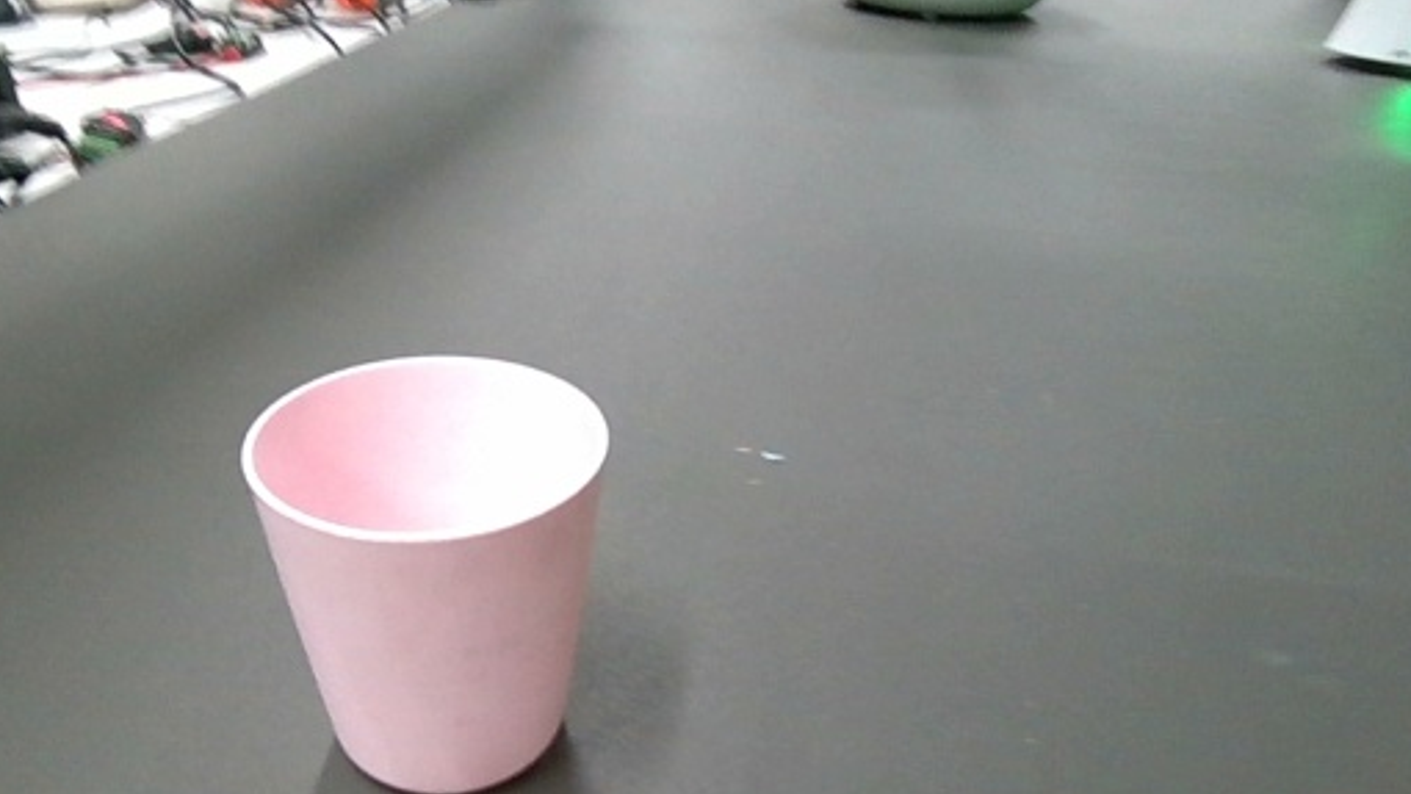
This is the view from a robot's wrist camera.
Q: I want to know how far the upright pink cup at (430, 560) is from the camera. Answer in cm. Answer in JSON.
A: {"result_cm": 20.2}
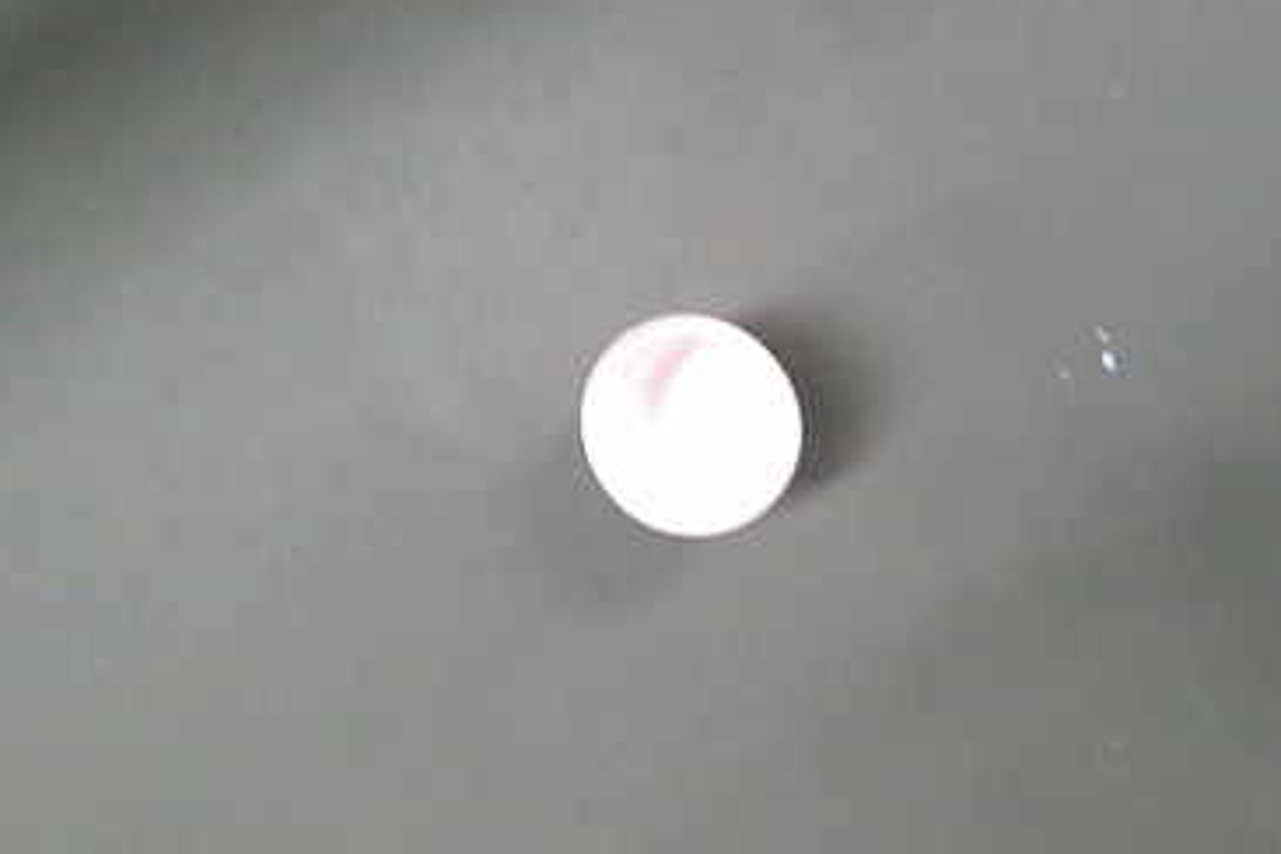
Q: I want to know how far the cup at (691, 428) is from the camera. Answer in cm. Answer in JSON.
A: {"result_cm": 53.7}
